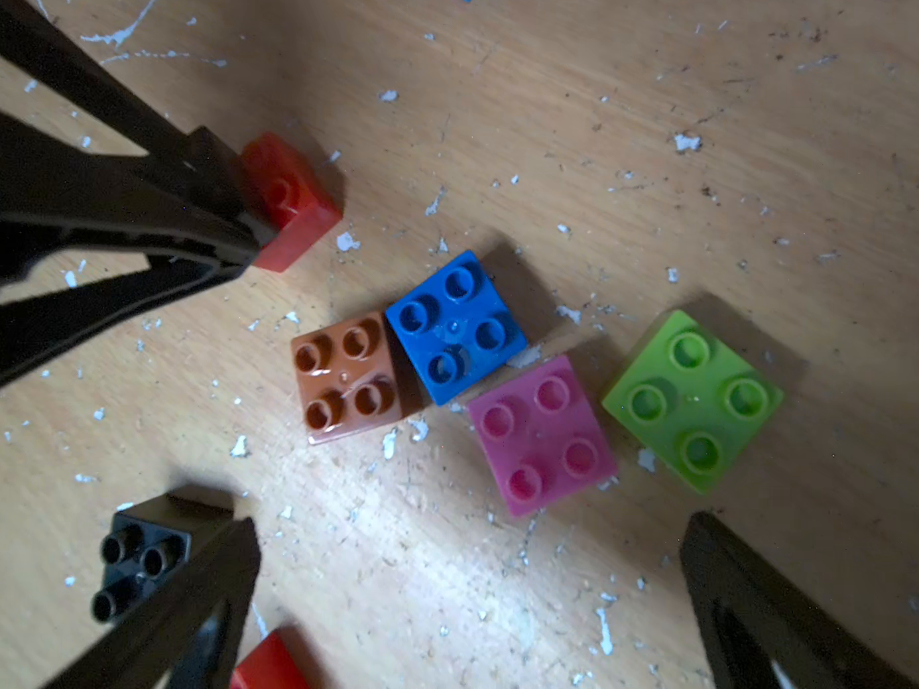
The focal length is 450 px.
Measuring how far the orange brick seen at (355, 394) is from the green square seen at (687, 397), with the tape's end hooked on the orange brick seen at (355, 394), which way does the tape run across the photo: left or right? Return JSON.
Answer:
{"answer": "right"}
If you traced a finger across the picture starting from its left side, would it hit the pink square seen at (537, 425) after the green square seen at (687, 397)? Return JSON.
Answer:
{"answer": "no"}
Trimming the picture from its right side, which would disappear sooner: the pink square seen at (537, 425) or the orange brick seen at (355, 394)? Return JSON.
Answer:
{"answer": "the pink square"}
